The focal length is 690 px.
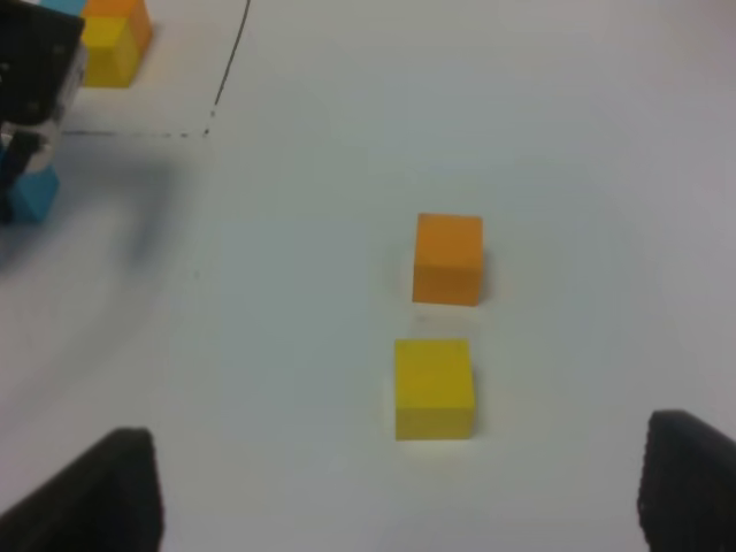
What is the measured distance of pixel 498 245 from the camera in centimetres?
45.3

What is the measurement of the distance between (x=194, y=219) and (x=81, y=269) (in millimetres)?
81

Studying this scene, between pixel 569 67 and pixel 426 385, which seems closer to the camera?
pixel 426 385

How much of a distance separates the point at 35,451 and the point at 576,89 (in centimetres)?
45.4

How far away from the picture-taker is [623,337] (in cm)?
40.3

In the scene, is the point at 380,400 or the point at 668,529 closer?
the point at 668,529

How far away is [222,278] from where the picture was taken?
44.7 centimetres

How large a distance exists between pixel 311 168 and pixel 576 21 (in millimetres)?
282

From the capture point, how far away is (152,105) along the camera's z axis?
567mm

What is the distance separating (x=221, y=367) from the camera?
1.328ft

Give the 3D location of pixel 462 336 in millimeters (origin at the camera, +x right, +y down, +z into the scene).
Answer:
(58, 33, 411)

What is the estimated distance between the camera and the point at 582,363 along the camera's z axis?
39.4 centimetres

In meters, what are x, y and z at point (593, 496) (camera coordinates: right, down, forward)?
(0.113, 0.107, 0.347)

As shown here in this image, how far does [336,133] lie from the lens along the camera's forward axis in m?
0.531

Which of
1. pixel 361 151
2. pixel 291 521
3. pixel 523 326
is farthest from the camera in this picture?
pixel 361 151

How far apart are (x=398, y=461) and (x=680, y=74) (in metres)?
0.393

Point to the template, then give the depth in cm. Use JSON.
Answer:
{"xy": [113, 39], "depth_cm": 55.2}

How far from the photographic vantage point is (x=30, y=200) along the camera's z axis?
0.471m
